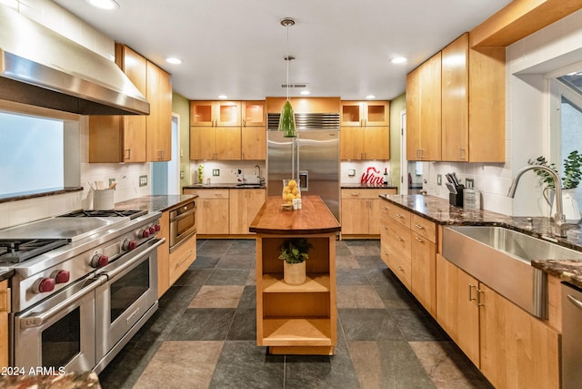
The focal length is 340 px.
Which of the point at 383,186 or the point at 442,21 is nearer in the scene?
the point at 442,21

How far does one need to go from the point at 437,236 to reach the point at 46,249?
2.37m

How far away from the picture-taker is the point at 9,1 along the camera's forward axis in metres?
1.99

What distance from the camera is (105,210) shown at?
2.68 metres

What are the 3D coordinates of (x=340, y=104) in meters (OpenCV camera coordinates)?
(0.82, -1.49, 5.61)

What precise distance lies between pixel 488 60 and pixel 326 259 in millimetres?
2033

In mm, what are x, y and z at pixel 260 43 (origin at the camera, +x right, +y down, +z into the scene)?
(-277, -1372, 3074)

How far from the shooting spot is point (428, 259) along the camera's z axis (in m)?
2.60

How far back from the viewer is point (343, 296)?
3.27 metres

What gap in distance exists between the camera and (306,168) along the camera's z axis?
557 centimetres

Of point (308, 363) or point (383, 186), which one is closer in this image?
point (308, 363)

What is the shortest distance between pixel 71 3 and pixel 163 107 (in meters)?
1.48

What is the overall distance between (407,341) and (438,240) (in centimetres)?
76

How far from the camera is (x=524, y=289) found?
5.00 feet

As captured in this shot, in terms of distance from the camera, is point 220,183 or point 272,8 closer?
point 272,8

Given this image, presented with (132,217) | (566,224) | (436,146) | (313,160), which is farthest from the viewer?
(313,160)

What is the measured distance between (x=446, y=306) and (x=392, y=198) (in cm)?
162

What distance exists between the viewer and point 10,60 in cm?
144

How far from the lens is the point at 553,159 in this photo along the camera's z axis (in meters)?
2.54

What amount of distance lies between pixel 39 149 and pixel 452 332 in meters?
3.13

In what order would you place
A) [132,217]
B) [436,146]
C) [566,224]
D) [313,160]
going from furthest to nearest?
[313,160] → [436,146] → [132,217] → [566,224]

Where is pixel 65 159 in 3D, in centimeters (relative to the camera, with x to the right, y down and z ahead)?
(-179, -28, 270)

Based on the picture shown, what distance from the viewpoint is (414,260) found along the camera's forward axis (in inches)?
115
